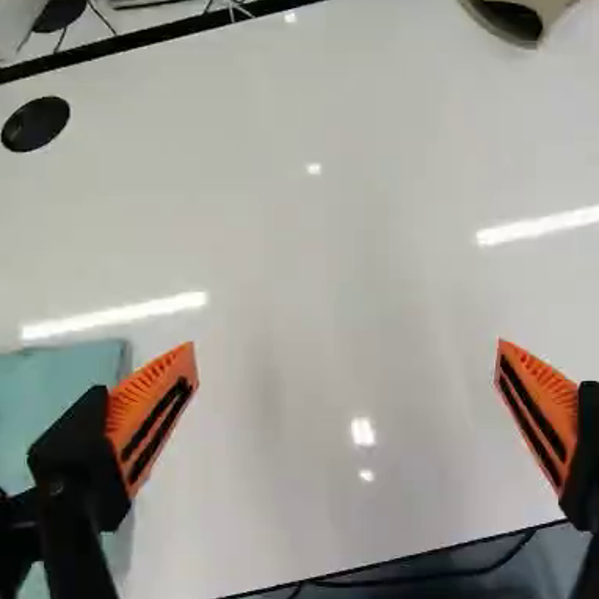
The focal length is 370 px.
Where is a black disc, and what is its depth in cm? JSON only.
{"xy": [38, 121], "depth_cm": 43.9}
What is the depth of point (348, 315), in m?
0.299
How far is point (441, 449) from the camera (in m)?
0.253
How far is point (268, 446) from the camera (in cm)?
26.6
